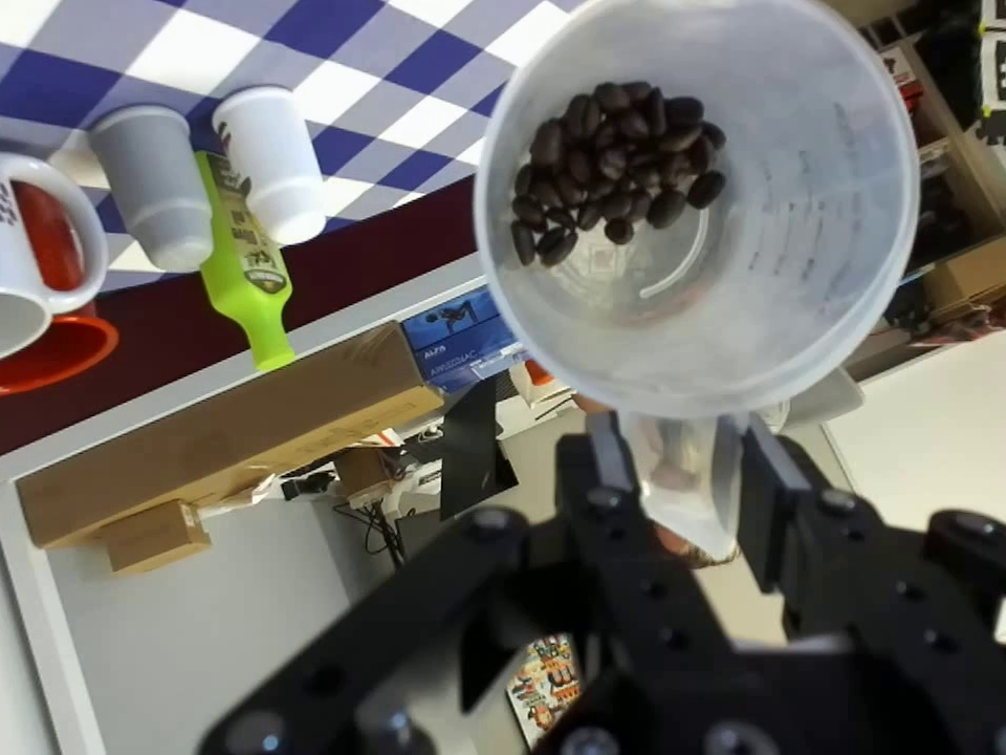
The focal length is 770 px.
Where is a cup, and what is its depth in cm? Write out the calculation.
Location: (257, 119)
Endpoints: (245, 177), (312, 149)
Span in pixels = √((312 - 245)² + (177 - 149)²) = 73 px
Actual span ≈ 3.4 cm
Depth = focal length · actual span / span in pixels = 770 · 3.4 / 73 = 35.9 cm
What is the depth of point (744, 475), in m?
0.15
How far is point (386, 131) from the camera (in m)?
0.44
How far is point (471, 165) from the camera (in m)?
0.52
